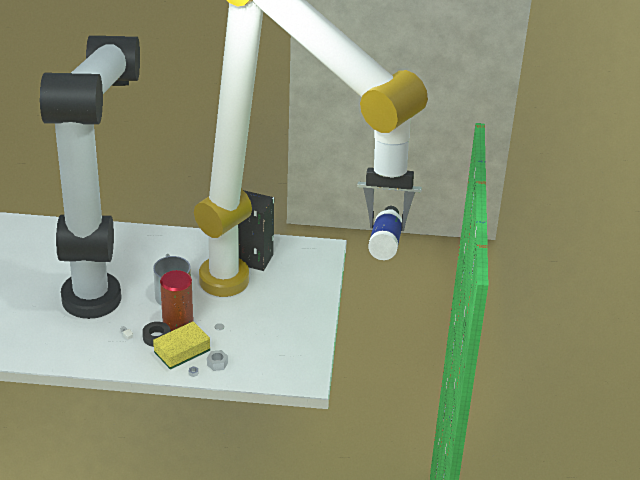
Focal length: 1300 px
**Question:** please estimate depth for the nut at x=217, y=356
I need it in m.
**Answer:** 2.70 m.

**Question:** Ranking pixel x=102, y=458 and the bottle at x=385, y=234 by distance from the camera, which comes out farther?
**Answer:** Pixel x=102, y=458.

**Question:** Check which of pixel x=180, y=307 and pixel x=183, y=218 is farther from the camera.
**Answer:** Pixel x=183, y=218.

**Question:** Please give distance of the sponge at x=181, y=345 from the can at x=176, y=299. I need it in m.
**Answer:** 0.10 m.

